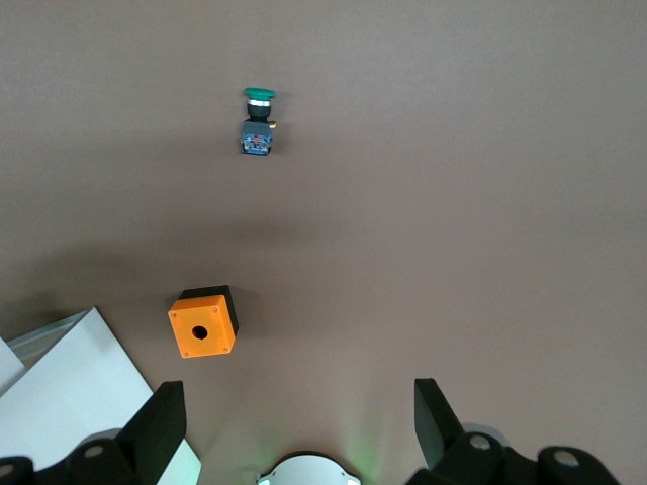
grip width for the orange box at pixel (203, 318) (cm) ... 9
the orange box at pixel (203, 318) camera depth (cm) ... 54
